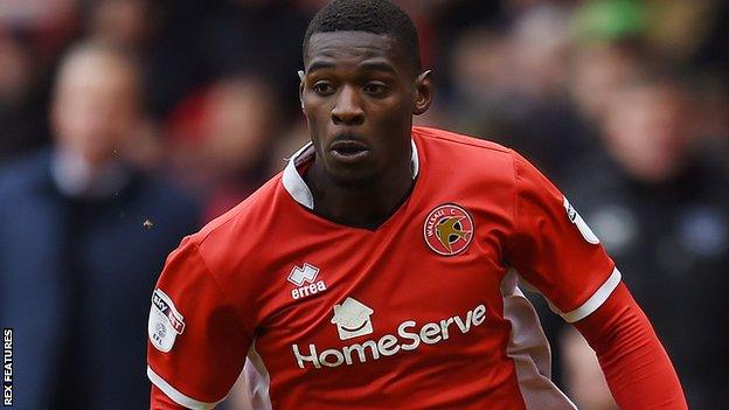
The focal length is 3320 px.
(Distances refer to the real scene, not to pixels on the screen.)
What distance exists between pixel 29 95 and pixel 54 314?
3.51 meters

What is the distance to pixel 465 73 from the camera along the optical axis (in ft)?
56.9

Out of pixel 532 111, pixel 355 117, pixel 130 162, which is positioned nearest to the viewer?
pixel 355 117

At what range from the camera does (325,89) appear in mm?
7758

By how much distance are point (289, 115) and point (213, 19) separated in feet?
4.49

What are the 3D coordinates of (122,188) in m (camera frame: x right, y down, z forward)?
(-0.90, -0.06, 12.29)

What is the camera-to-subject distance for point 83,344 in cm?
1195

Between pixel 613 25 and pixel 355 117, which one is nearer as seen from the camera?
pixel 355 117

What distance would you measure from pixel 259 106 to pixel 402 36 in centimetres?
783

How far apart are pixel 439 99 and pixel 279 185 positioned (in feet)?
27.3

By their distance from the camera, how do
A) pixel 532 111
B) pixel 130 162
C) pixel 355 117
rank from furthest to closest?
pixel 532 111, pixel 130 162, pixel 355 117

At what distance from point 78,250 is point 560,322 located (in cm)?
183

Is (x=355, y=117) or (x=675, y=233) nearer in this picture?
(x=355, y=117)

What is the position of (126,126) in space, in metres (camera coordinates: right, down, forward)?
(-0.96, -0.32, 13.39)

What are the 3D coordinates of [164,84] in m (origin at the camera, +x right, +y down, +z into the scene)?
(-0.98, -0.59, 16.22)

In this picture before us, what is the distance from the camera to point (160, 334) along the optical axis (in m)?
8.14

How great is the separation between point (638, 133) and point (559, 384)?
1485 mm

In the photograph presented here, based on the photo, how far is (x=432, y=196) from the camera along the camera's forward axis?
8.16 metres

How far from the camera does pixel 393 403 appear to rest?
26.4 feet

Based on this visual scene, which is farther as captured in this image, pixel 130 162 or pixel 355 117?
pixel 130 162

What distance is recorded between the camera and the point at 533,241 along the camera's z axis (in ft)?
26.5

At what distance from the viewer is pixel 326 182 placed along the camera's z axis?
26.7 feet

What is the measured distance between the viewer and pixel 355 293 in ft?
26.3
